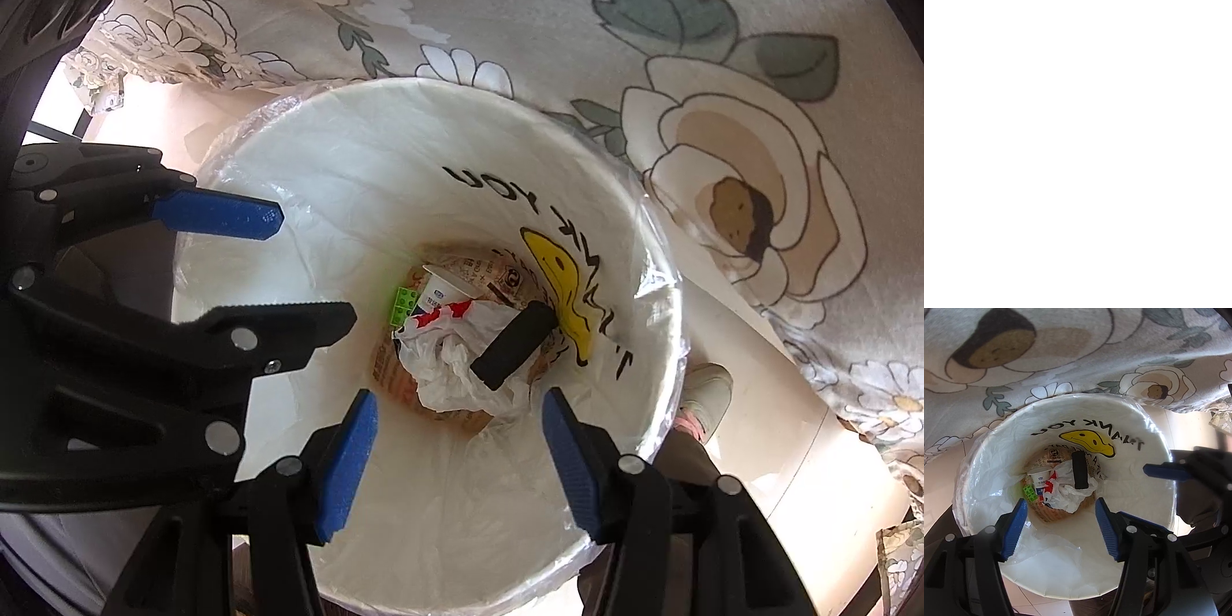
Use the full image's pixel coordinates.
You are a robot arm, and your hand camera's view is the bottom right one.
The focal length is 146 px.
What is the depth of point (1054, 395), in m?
0.127
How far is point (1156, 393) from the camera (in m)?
0.120
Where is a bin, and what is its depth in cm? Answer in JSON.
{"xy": [1108, 412], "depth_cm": 15.5}
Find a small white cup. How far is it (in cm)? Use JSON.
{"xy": [1040, 479], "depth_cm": 34.7}
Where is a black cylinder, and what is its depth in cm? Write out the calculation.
Location: (1080, 471)
Edges: (1078, 450), (1082, 489)
Span in the image = √((1082 - 1078)² + (489 - 450)²) = 39 px
Real span ≈ 8.9 cm
Distance from the camera = focal length × real span / span in the image = 146 × 8.9 / 39 = 33.3 cm
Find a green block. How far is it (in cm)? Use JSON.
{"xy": [1029, 493], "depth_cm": 36.4}
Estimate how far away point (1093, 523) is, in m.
0.287
